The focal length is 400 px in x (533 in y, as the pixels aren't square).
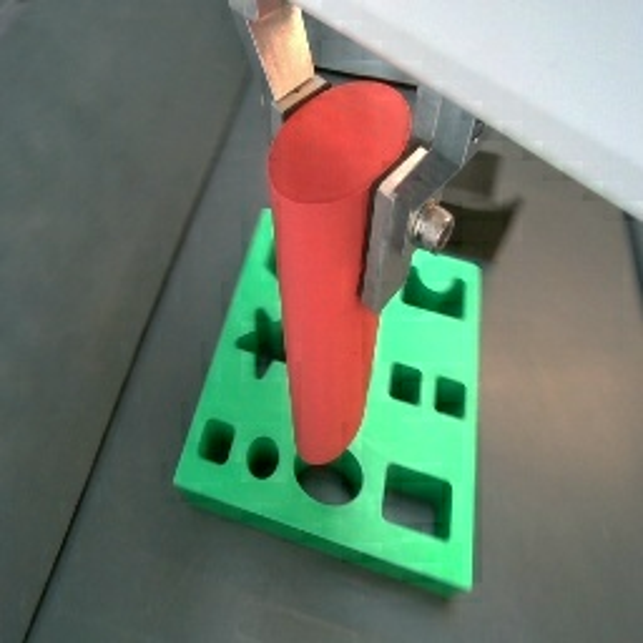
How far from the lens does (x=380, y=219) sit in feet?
0.388

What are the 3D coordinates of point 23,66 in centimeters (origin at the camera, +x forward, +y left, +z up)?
(35.6, 26.5, 17.7)

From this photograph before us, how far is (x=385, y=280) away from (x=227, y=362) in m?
0.237

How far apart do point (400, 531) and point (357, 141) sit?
0.779ft

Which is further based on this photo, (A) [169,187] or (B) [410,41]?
(A) [169,187]

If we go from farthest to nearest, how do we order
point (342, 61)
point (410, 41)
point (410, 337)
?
point (342, 61), point (410, 337), point (410, 41)

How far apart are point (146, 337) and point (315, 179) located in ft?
1.138

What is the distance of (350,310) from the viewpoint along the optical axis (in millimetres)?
153

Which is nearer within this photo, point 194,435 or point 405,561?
point 405,561

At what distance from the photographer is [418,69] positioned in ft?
0.262

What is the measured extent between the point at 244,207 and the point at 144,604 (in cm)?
33.3

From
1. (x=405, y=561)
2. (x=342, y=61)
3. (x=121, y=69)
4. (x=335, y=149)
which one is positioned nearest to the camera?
(x=335, y=149)

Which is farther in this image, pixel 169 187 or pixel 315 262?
pixel 169 187

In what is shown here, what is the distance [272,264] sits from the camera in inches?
16.08

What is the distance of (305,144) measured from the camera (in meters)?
0.123

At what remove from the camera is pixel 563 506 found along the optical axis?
34.9 cm

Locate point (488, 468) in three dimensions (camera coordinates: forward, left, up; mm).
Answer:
(362, -162, -100)

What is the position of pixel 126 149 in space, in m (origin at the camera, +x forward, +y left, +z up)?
(0.418, 0.200, 0.140)

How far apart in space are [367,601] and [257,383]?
162mm

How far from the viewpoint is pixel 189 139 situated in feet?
1.610

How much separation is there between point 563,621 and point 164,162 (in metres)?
0.514

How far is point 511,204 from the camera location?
407 mm

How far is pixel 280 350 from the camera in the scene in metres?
0.395
